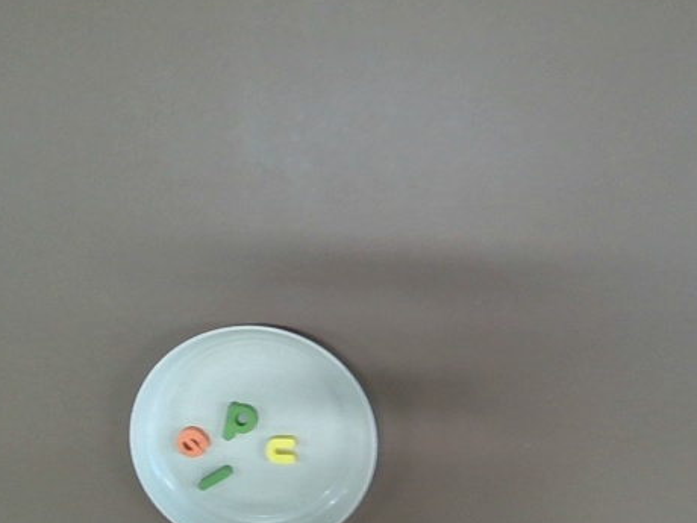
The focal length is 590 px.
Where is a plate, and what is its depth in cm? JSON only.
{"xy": [253, 425], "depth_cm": 48.5}
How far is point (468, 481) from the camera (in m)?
0.511
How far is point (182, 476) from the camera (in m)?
0.500
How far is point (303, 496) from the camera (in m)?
0.505
